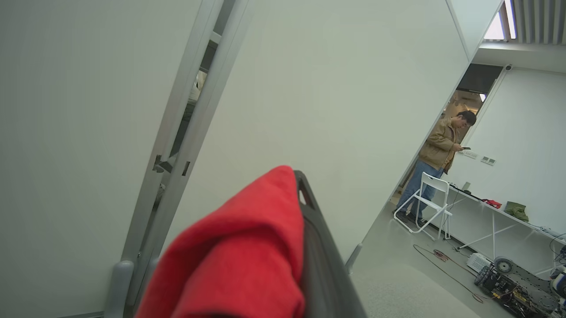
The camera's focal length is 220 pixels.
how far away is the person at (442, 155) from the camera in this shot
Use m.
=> 2.591 m
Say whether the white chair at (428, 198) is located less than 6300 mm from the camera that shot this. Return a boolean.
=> true
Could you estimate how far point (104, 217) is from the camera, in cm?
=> 41.5 cm
